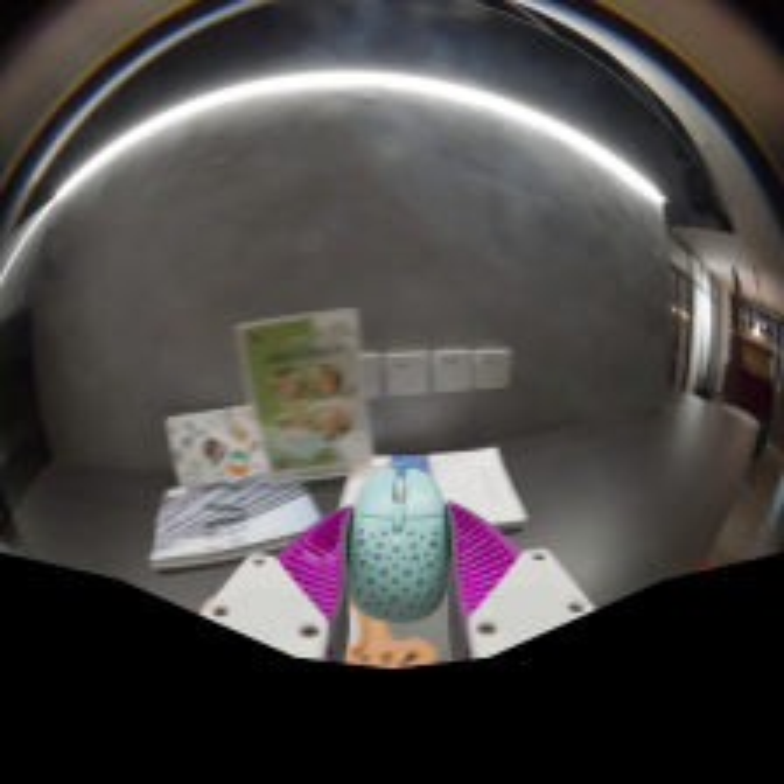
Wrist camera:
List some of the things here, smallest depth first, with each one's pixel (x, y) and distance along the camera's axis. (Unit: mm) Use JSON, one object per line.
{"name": "striped notebook", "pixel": [218, 523], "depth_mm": 420}
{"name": "white paper booklet", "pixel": [477, 481], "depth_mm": 537}
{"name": "white patterned card", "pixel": [208, 446], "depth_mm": 547}
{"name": "white wall socket", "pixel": [369, 362], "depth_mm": 619}
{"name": "white wall socket", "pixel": [407, 372], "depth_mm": 641}
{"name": "white wall socket", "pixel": [453, 369], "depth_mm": 662}
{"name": "white wall socket", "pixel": [491, 369], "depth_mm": 683}

